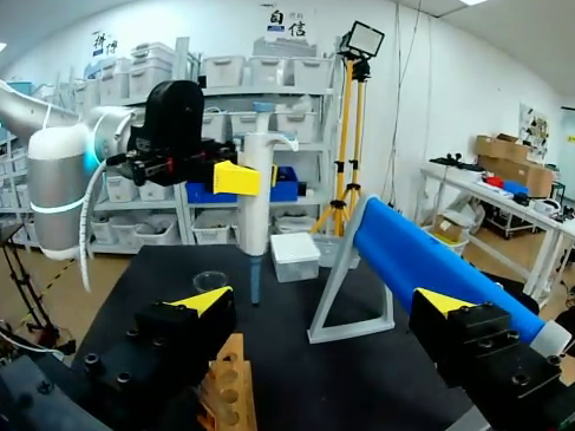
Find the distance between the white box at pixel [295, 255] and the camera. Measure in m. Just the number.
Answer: 0.57
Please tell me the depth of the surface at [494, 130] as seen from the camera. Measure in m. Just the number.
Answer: 2.43
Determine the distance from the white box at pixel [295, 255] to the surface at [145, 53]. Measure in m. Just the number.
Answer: 1.92
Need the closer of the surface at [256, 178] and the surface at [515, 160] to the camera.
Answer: surface at [256, 178]
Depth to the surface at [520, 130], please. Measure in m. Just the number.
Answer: 2.45
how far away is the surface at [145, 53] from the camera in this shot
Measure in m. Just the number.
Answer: 1.38
